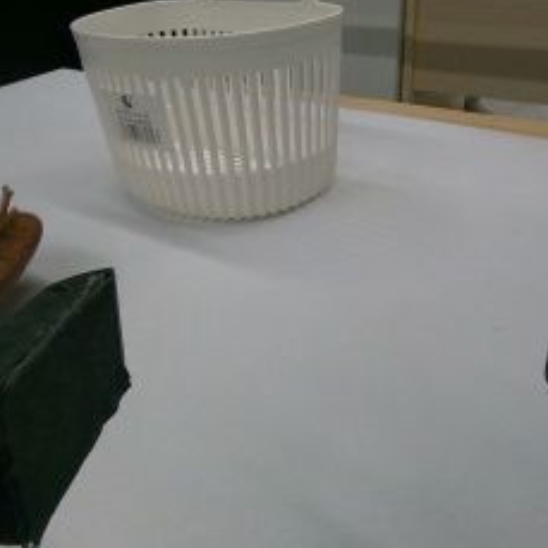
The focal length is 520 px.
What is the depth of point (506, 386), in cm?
18.4
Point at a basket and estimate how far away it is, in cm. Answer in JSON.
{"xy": [211, 72], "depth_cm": 24.4}
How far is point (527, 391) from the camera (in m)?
0.181
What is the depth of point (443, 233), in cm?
27.2
